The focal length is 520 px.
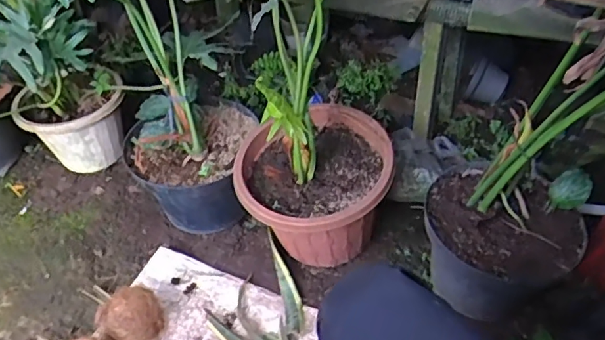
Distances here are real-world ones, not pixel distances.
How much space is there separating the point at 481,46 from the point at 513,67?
8.07 inches

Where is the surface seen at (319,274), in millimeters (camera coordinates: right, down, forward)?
(36, 211, 1065)

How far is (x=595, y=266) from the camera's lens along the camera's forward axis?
0.968 meters

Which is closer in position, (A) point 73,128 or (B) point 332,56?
(A) point 73,128

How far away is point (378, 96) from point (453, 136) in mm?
258

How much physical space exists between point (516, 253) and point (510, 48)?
70.7 centimetres

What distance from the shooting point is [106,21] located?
1708 mm

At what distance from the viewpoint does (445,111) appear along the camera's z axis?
4.602ft

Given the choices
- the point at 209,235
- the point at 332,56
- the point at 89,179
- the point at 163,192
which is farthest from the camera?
the point at 332,56

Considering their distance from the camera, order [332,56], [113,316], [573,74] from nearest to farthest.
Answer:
[573,74]
[113,316]
[332,56]

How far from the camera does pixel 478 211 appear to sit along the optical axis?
93.0 centimetres

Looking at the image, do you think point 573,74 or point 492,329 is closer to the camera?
point 573,74

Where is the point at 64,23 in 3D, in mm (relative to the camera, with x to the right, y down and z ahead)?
(-431, -266, 973)

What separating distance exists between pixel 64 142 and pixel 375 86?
2.724 feet

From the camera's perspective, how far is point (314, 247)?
986 millimetres

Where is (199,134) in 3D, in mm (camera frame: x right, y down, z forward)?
(-208, -72, 1076)

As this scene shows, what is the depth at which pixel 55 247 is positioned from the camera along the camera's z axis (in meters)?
1.139

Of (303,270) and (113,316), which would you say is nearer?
(113,316)

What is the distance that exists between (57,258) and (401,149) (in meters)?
0.756

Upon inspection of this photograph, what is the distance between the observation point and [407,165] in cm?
111.3

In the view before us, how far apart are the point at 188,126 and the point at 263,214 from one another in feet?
0.872

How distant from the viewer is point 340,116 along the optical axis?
3.376 ft

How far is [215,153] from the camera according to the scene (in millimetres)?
1062
